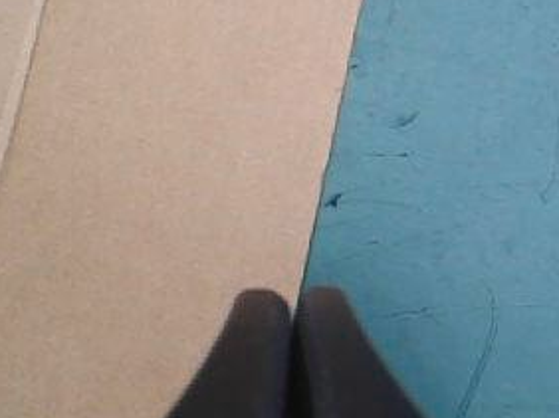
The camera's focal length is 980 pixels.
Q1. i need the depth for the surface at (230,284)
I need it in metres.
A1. Close to 0.290 metres.

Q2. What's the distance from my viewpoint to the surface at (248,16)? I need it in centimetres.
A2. Its depth is about 29.9 centimetres.

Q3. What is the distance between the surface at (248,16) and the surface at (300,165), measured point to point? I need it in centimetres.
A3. About 4.9 centimetres apart.

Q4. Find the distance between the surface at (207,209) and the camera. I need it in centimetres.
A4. Roughly 29.3 centimetres from the viewpoint.

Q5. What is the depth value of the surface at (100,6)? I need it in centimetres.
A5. Roughly 30.1 centimetres from the viewpoint.

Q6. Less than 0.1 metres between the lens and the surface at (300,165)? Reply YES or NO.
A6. NO

